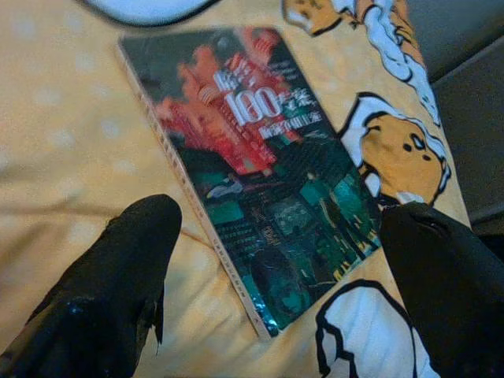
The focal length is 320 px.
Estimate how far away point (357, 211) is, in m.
0.249
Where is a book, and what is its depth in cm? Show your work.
Pixel: (268, 176)
Endpoints: (194, 31), (328, 290)
Span in pixels = sqrt((328 - 194)**2 + (290 - 31)**2) = 292 px
Real span ~ 20.2 cm
Distance = focal length * real span / span in pixels = 320 * 20.2 / 292 = 22.1 cm
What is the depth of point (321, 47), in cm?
33.2
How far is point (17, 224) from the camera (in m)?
0.132
